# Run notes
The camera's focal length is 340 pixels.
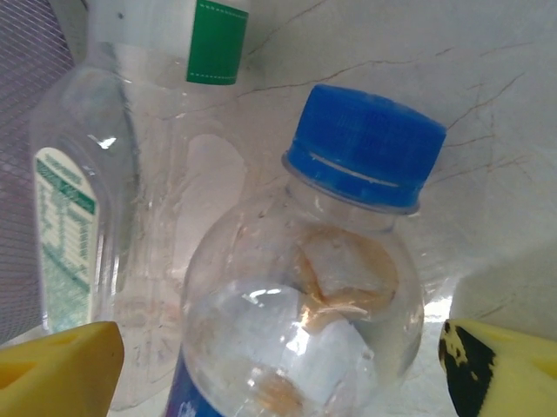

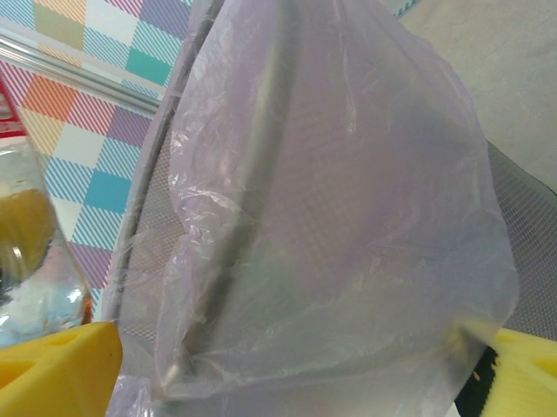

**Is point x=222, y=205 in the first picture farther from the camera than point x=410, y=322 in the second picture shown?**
yes

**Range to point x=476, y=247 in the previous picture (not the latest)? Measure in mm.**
88 mm

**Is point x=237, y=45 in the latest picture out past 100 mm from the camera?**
no

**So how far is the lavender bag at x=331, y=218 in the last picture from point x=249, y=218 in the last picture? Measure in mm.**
22 mm

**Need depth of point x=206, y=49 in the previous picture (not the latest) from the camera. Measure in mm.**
81 mm

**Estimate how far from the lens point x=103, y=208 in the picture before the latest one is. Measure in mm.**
87 mm

